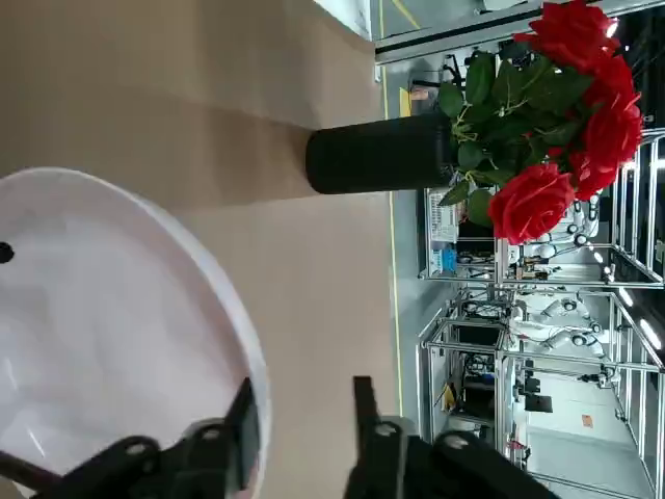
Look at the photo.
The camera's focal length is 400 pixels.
how far the black vase near (402,153) from gripper fingers
(Unit: mm) Leave out the unit. Answer: 397
